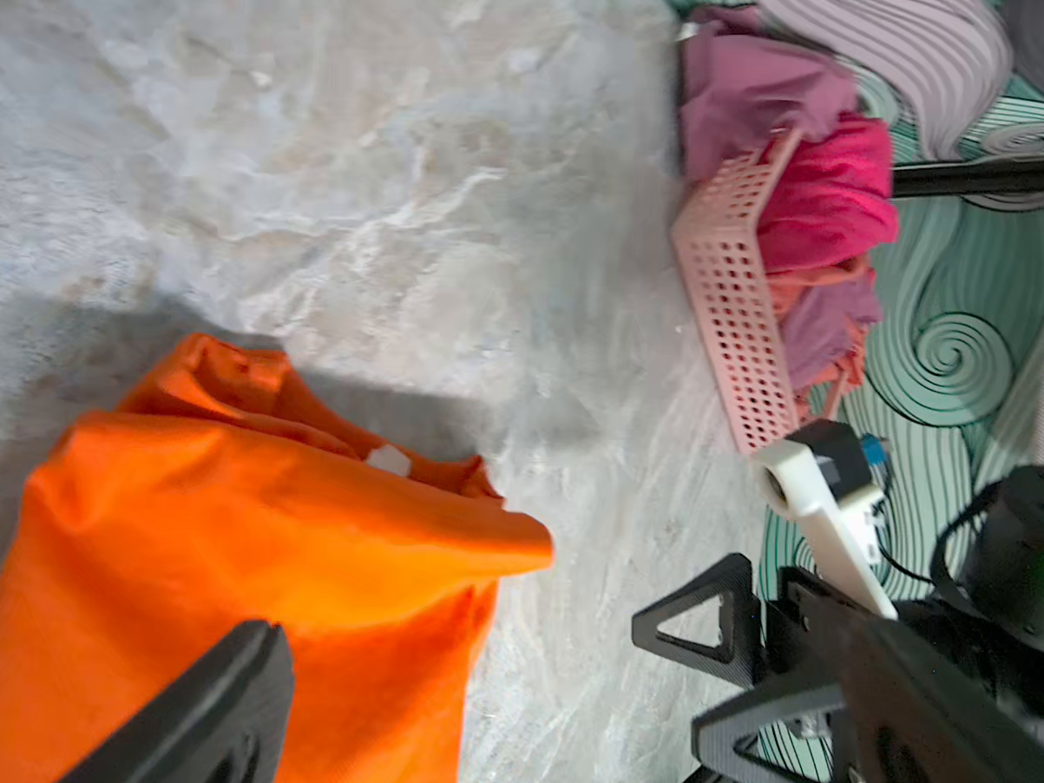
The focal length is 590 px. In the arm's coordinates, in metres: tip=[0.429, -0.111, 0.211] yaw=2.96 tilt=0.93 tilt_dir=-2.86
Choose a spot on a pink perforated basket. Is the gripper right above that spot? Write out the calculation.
Pink perforated basket: at (713, 233)
Where the gripper would land: (193, 439)
Gap right in the image ≈ 0.392 m
Gap up in the image ≈ 0.075 m
Image right, in the arm's axes = (cos(yaw), sin(yaw)) = (cos(2.96), sin(2.96)) = (-0.984, 0.181)
Image up, in the arm's axes = (-sin(yaw), cos(yaw)) = (-0.181, -0.984)
Move = gap right · image right + gap up · image up = 0.392 · (-0.984, 0.181) + 0.075 · (-0.181, -0.984) = (-0.399, -0.003) m
Goal = tip + move = (0.429, -0.111) + (-0.399, -0.003) = (0.030, -0.114) m
Distance to move = √((-0.399)² + (-0.003)²) = 0.399 m
Lined up (within 0.02 m)? 0.399 ≥ 0.02, so no
